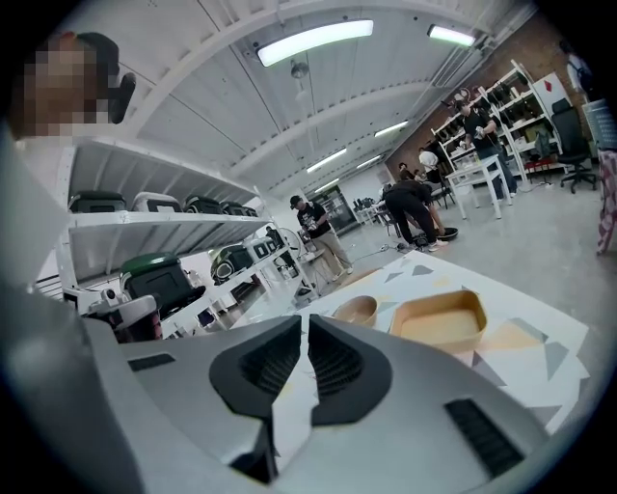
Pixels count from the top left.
**Question:** Would the round tan bowl at (356, 311) be farther from the viewpoint than the spot at pixel (323, 139)? (yes/no)
**Answer:** No

**Question:** Please report the distance between the lens and the spot at pixel (226, 232). Use m. Number only.
**Answer:** 1.25

**Question:** Camera distance of the spot at pixel (206, 273), in m? Number only.
**Answer:** 3.44

